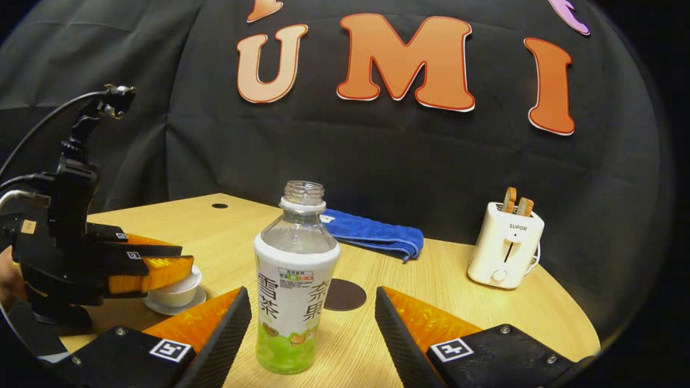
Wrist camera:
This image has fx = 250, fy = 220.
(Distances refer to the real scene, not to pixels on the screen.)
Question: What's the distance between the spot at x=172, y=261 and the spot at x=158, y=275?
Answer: approximately 2.7cm

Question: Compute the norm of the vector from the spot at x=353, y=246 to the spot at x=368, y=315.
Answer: approximately 24.2cm

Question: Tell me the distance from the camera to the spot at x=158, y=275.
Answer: approximately 17.1cm

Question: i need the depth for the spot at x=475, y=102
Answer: approximately 45.8cm

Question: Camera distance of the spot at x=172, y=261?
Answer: approximately 19.6cm

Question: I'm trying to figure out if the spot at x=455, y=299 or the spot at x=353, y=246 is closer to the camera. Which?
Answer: the spot at x=455, y=299

